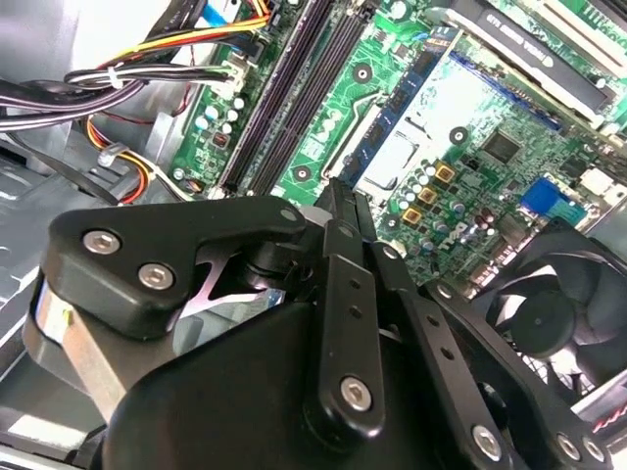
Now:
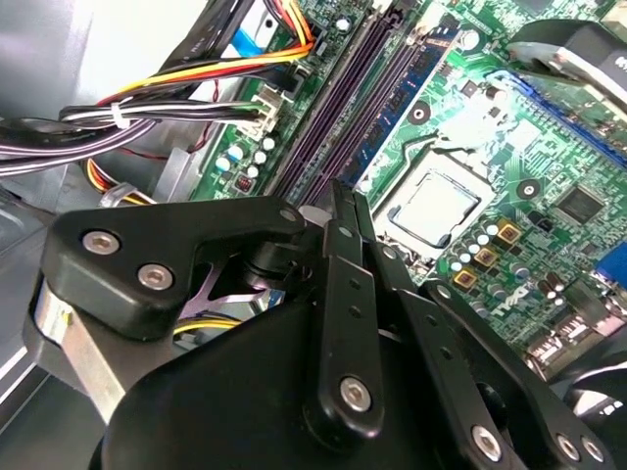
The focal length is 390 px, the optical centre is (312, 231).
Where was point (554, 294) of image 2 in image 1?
[487, 225]
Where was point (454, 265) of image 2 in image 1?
[401, 204]
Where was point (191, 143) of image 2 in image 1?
[174, 108]
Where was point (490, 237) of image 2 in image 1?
[430, 178]
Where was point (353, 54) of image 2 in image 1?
[303, 24]
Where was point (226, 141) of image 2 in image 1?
[204, 104]
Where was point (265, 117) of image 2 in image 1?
[234, 78]
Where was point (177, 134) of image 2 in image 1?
[162, 101]
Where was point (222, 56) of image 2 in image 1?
[195, 26]
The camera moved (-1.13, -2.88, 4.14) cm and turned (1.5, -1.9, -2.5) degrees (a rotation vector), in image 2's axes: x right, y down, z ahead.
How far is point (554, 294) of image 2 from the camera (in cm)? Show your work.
Match in image 1: (487, 225)
Lens distortion: small
With the camera's turn undone = (487, 225) rotated by (-1.5, 1.9, 2.5) degrees = (503, 243)
Shift in x = 503 − 554 = -51 px
Pixels from centre = 503 − 312 = 191 px
Depth = (focal length × move right − pixels from centre × move ahead) / shift = (390 × (-1.13) − 191 × 4.14) / (-51) = (-440.7 − 790.74) / (-51) = -1231.44 / (-51) = 24.1 cm
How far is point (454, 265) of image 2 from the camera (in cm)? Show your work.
Match in image 1: (401, 204)
Lens distortion: small
With the camera's turn undone = (401, 204) rotated by (-1.5, 1.9, 2.5) degrees = (415, 218)
Shift in y = 218 − 265 = -47 px
Pixels from centre = 218 − 231 = -13 px
Depth = (focal length × move down − pixels from centre × move ahead) / shift = (390 × (-2.88) − (-13) × 4.14) / (-47) = (-1123.2 − (-53.82)) / (-47) = -1069.38 / (-47) = 22.8 cm
